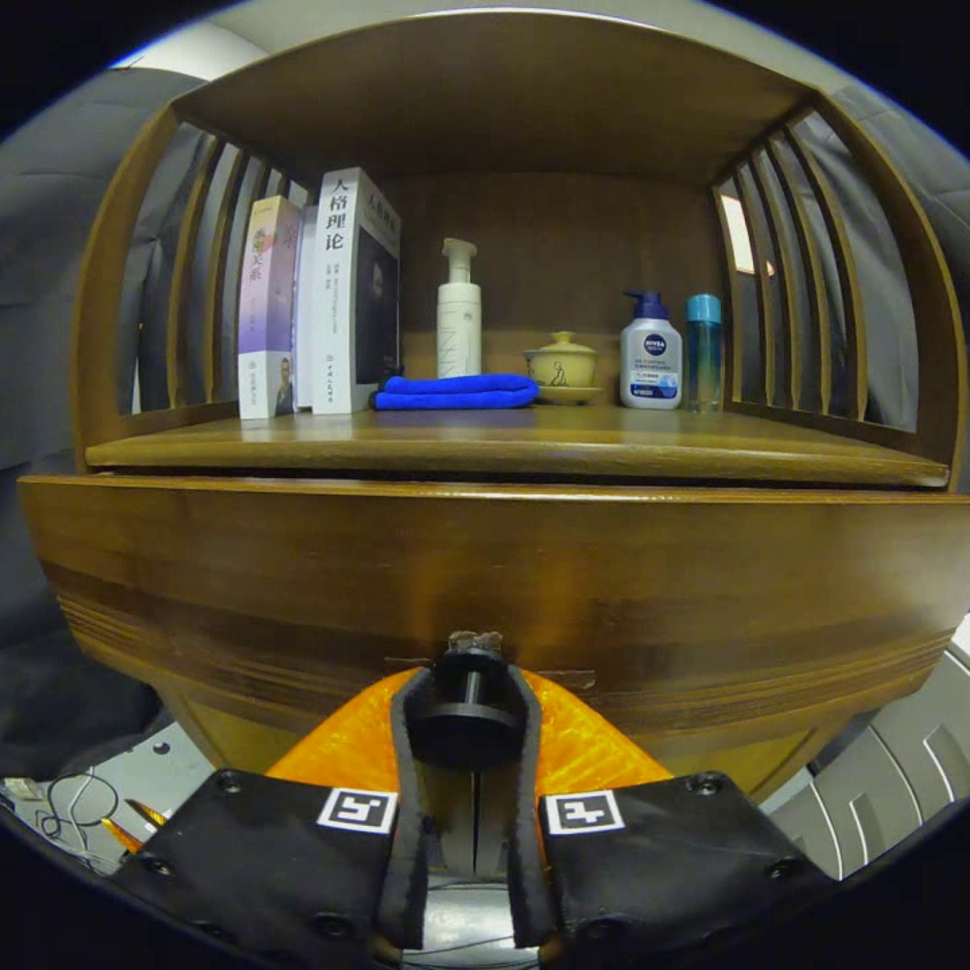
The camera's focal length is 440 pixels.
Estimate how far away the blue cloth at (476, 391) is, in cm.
36.1
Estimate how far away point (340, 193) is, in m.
0.272
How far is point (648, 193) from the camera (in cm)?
38.4
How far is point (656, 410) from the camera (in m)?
0.391
